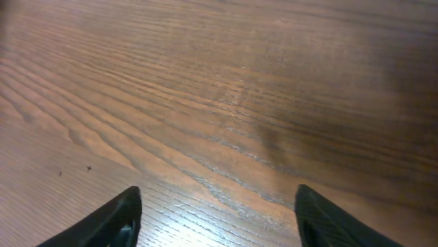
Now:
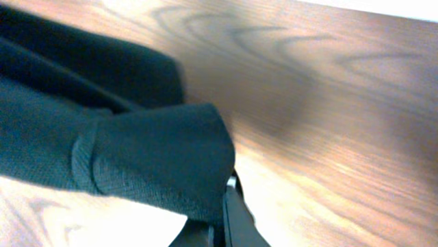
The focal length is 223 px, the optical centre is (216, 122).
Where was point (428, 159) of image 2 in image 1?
[399, 92]
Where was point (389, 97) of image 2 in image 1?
[336, 9]
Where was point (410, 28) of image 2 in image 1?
out of view
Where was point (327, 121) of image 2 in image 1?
[247, 57]
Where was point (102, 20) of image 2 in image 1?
out of view
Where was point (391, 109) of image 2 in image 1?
[339, 26]
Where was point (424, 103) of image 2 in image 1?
[387, 9]
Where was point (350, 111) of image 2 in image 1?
[279, 38]
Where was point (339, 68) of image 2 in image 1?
out of view
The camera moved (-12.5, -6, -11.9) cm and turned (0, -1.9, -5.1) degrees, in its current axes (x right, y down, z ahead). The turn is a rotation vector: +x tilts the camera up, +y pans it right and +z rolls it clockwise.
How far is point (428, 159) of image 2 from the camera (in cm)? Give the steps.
Same point in image 1: (399, 92)
Lens distortion: small
With the camera's turn undone = (399, 92) rotated by (0, 1.9, 5.1) degrees = (414, 108)
Shift in y = 108 - 159 = -51 px
Pixels from centre = 108 - 122 = -14 px
Depth = (focal length × move down - pixels from centre × move ahead) / shift = (223 × (-6) - (-14) × (-11.9)) / (-51) = (-1338 - 166.6) / (-51) = -1504.6 / (-51) = 29.5 cm
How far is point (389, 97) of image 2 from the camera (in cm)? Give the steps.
Same point in image 1: (336, 9)
Lens distortion: small
With the camera's turn undone = (336, 9) rotated by (0, 1.9, 5.1) degrees = (356, 18)
Shift in y = 18 - 97 = -79 px
Pixels from centre = 18 - 122 = -104 px
Depth = (focal length × move down - pixels from centre × move ahead) / shift = (223 × (-6) - (-104) × (-11.9)) / (-79) = (-1338 - 1237.6) / (-79) = -2575.6 / (-79) = 32.6 cm
